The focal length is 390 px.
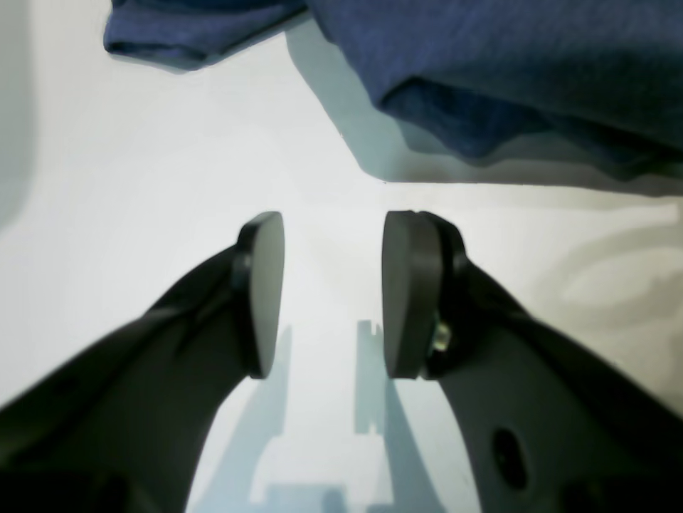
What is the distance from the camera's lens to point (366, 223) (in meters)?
0.19

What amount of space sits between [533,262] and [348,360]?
0.09m

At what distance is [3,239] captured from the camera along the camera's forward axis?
217 mm

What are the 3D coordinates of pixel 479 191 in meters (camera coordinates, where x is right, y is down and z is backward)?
(0.066, -0.031, -0.183)

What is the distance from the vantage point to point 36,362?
0.19 metres

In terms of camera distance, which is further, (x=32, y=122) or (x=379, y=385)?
(x=32, y=122)

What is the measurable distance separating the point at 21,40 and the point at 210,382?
0.32 meters

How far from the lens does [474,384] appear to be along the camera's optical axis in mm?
81

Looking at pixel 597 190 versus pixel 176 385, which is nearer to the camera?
pixel 176 385

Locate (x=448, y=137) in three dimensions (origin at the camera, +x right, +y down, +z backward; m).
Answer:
(0.050, -0.055, -0.180)

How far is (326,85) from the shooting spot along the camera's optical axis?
217 millimetres

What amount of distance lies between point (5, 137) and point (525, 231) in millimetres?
306

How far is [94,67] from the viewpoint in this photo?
0.25m

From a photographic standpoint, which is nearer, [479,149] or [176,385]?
[176,385]

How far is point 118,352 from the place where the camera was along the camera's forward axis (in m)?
0.06

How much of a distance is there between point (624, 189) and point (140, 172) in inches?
9.64

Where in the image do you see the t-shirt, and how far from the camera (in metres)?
(561, 78), 0.128 metres

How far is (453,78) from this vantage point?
137mm
